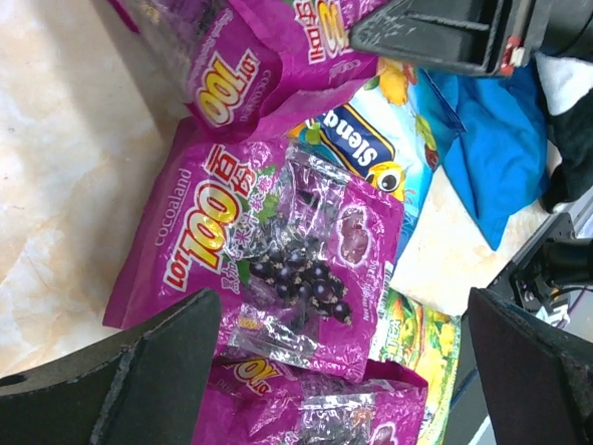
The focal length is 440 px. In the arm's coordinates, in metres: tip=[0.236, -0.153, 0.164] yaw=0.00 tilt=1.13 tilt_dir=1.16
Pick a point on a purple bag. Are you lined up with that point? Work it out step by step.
Purple bag: at (296, 426)
Spot straight below the gripper: (182, 292)
Offset right in the image ≈ 0.032 m
Offset up in the image ≈ -0.067 m
Image right, in the arm's axes = (cos(yaw), sin(yaw)) = (cos(0.00), sin(0.00)) = (1.000, 0.000)
Image up, in the arm's axes = (-sin(yaw), cos(yaw)) = (0.000, 1.000)
Move = offset right × image right + offset up × image up = 0.032 × (1.000, 0.000) + (-0.067) × (0.000, 1.000) = (0.032, -0.067) m
Target = tip + move = (0.236, -0.153) + (0.032, -0.067) = (0.268, -0.220) m
Distance to move = √(0.032² + (-0.067)²) = 0.074 m
Lined up (within 0.02 m)? 0.074 ≥ 0.02, so no
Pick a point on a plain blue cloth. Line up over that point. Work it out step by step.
Plain blue cloth: at (494, 161)
Spot straight below the gripper: (182, 292)
Offset right in the image ≈ 0.340 m
Offset up in the image ≈ 0.145 m
Image right, in the arm's axes = (cos(yaw), sin(yaw)) = (cos(0.00), sin(0.00)) = (1.000, 0.000)
Image up, in the arm's axes = (-sin(yaw), cos(yaw)) = (0.000, 1.000)
Move = offset right × image right + offset up × image up = 0.340 × (1.000, 0.000) + 0.145 × (0.000, 1.000) = (0.340, 0.145) m
Target = tip + move = (0.236, -0.153) + (0.340, 0.145) = (0.576, -0.008) m
Distance to move = √(0.340² + 0.145²) = 0.370 m
Lined up already (within 0.02 m)? 0.370 ≥ 0.02, so no
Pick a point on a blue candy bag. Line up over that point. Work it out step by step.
Blue candy bag: at (387, 133)
Spot straight below the gripper: (182, 292)
Offset right in the image ≈ 0.128 m
Offset up in the image ≈ 0.117 m
Image right, in the arm's axes = (cos(yaw), sin(yaw)) = (cos(0.00), sin(0.00)) = (1.000, 0.000)
Image up, in the arm's axes = (-sin(yaw), cos(yaw)) = (0.000, 1.000)
Move = offset right × image right + offset up × image up = 0.128 × (1.000, 0.000) + 0.117 × (0.000, 1.000) = (0.128, 0.117) m
Target = tip + move = (0.236, -0.153) + (0.128, 0.117) = (0.364, -0.036) m
Distance to move = √(0.128² + 0.117²) = 0.173 m
Lined up already (within 0.02 m)? 0.173 ≥ 0.02, so no
